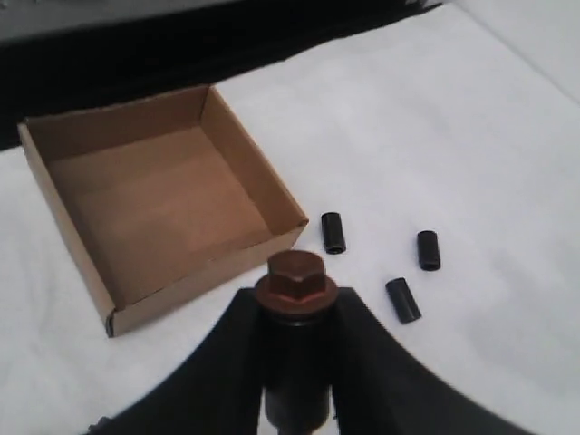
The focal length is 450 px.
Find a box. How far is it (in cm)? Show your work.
Pixel: (273, 186)
Edges: (126, 105), (212, 287)
Apparent size = √((212 − 126)² + (287 − 105)²) = 201 px
Actual size ≈ 17.1 cm
Distance from the camera = focal length × actual size ÷ apparent size = 450 × 17.1 ÷ 201 = 38.3 cm
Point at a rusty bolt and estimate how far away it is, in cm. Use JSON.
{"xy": [294, 276], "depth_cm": 10.3}
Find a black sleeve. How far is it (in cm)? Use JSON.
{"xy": [403, 301], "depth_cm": 38.0}
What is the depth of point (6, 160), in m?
0.366
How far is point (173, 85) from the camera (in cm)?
48.7
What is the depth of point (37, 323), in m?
0.302
